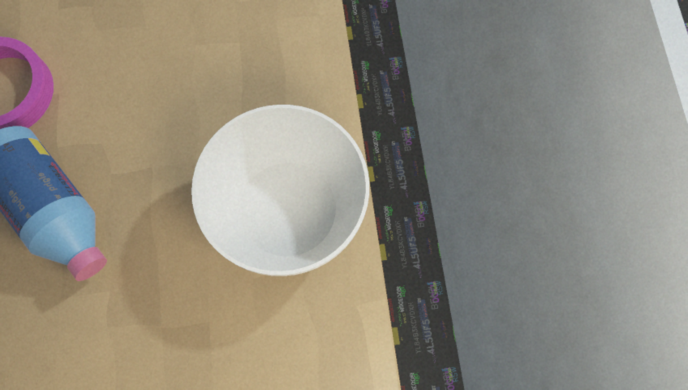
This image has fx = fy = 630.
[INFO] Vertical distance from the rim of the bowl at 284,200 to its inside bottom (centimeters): 7
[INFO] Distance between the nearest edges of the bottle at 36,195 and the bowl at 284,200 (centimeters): 10
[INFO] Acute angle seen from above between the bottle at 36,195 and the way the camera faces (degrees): 42
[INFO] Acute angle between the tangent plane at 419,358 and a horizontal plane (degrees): 0
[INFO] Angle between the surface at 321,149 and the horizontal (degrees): 65
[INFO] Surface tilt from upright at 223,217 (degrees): 26
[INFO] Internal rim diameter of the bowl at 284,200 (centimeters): 14
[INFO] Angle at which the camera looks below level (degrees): 74
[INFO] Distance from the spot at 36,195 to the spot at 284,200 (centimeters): 21
